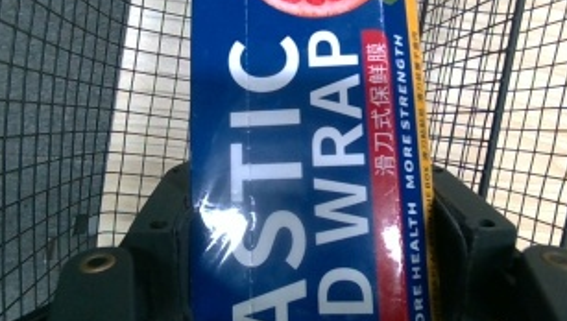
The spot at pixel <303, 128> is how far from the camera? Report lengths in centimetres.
8.2 centimetres

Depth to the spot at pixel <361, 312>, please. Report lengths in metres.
0.077 metres

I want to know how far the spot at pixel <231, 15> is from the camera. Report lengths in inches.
3.3 inches

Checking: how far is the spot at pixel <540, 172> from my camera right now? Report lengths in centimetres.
33.8 centimetres

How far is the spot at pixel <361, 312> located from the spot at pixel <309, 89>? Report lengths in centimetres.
4.5 centimetres

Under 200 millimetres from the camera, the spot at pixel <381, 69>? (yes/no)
yes

